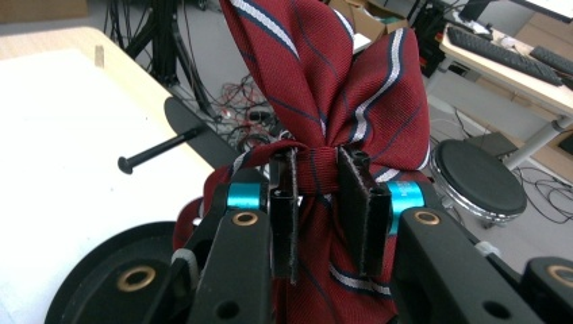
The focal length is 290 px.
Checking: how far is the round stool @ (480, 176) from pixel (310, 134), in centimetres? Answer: The distance from the round stool @ (480, 176) to pixel (310, 134) is 103.4 centimetres.
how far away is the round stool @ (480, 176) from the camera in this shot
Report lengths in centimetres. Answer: The depth of the round stool @ (480, 176) is 93.7 centimetres.
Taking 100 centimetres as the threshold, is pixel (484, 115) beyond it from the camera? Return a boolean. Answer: True
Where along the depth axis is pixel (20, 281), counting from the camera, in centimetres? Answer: Pixel (20, 281) is at a depth of 24.6 centimetres.
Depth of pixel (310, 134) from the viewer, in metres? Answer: From where the picture was taken, pixel (310, 134) is about 0.108 metres away.
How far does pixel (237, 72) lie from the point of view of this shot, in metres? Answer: In this image, the depth of pixel (237, 72) is roughly 1.795 metres.
